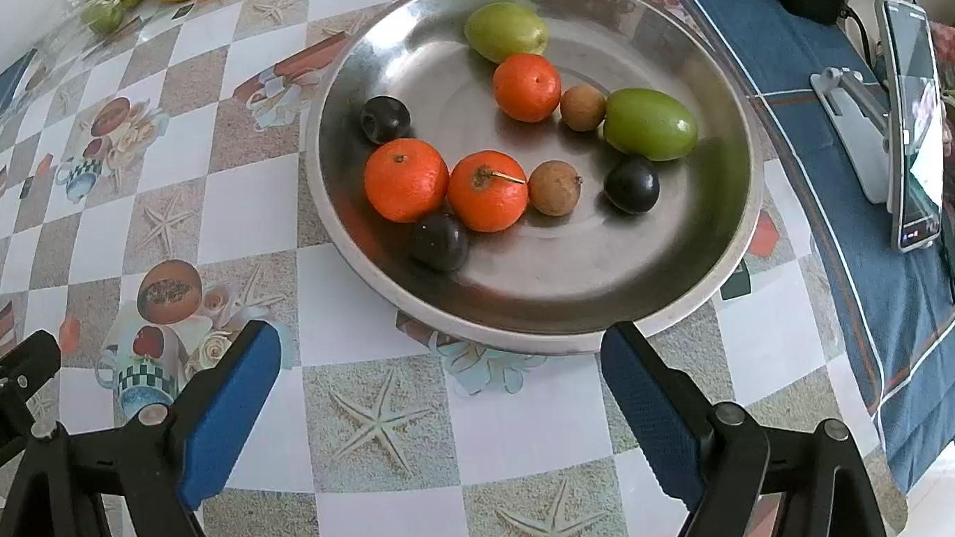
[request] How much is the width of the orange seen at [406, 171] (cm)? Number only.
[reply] 4
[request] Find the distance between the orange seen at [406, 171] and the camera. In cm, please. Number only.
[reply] 19
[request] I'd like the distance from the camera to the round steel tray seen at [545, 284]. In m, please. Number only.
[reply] 0.19
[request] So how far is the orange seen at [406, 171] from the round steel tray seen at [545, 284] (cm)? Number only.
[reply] 8
